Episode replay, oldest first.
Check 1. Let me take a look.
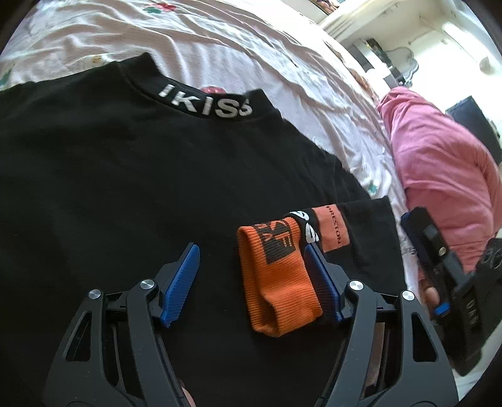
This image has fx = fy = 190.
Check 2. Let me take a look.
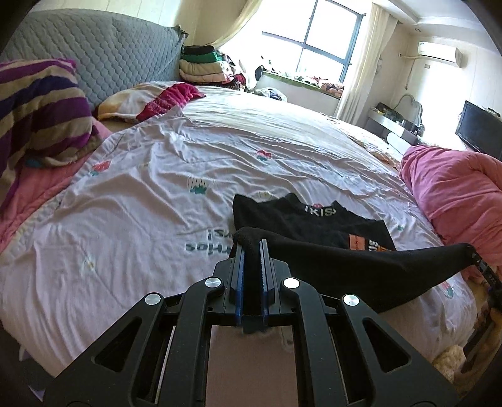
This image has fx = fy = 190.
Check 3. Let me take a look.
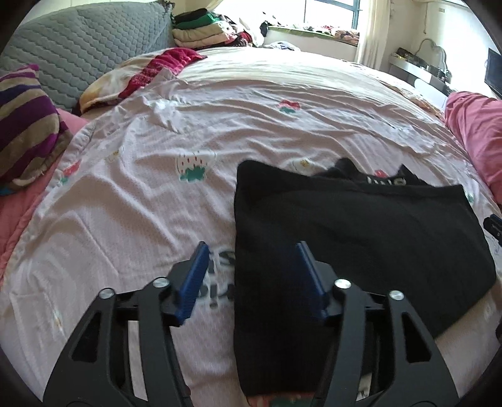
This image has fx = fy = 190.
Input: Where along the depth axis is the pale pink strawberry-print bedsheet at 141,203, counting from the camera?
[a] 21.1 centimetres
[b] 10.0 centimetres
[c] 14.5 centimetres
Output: a
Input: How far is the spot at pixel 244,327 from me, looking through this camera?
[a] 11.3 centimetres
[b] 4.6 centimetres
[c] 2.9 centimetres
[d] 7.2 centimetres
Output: a
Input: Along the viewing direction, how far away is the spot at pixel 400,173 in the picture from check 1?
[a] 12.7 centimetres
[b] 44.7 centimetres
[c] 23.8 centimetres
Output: b
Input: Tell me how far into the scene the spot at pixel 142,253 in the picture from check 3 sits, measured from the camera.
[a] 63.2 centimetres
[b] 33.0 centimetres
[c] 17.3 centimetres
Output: c
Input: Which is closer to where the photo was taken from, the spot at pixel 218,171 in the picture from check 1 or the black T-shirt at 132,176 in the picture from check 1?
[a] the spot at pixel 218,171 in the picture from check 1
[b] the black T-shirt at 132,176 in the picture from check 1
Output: b
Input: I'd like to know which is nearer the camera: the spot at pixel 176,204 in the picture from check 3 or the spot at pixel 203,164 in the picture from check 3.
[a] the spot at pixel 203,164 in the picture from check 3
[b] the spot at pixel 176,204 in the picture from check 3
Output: b
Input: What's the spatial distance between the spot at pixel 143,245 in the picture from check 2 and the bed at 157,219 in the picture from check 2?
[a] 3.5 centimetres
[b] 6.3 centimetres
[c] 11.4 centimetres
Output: b
